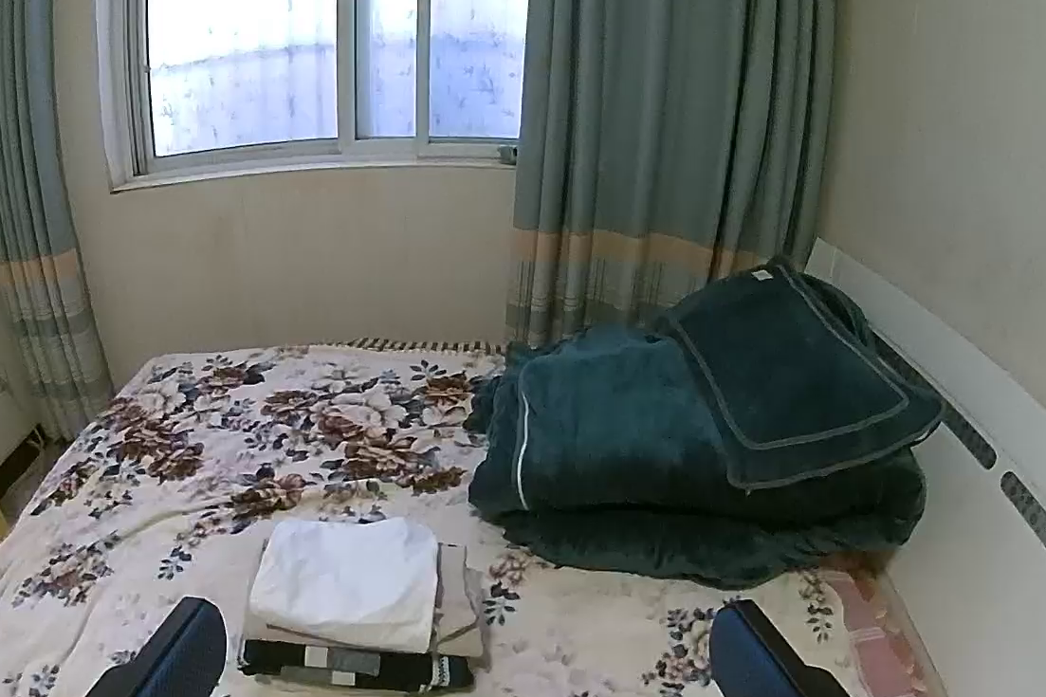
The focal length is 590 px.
**If this photo were rotated 180 degrees, would the white garment @ [362, 585] end up right of centre?**
yes

**If the white garment @ [362, 585] were slid sideways to the nearer side edge of the photo, which edge would it reach, right or left?**
left

